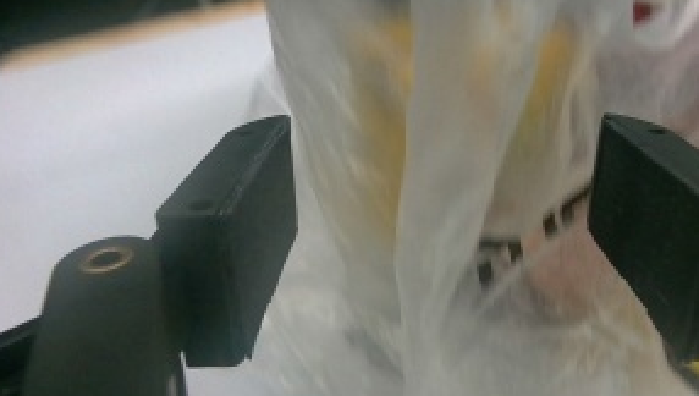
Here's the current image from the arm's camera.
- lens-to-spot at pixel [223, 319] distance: 0.08m
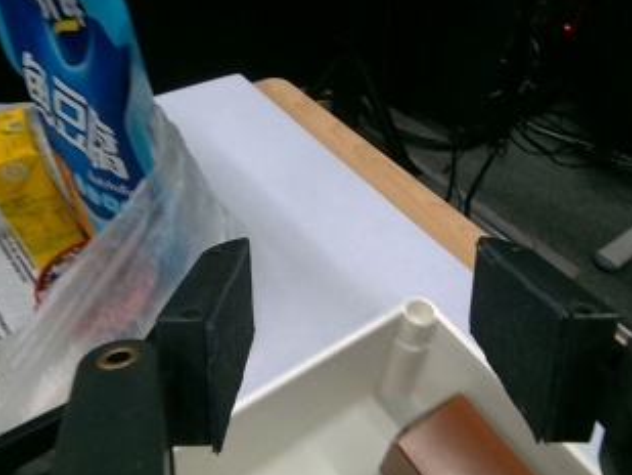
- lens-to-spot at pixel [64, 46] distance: 0.25m
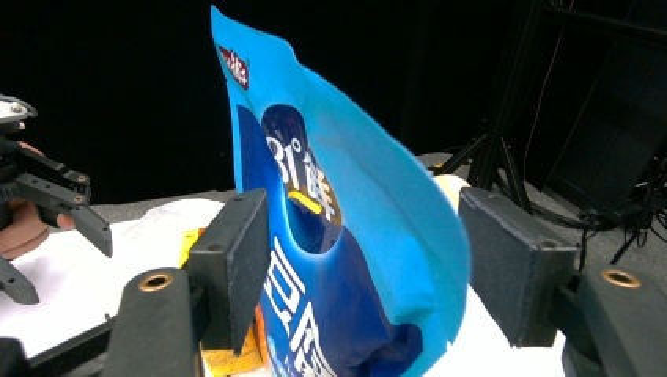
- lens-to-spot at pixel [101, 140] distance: 1.16m
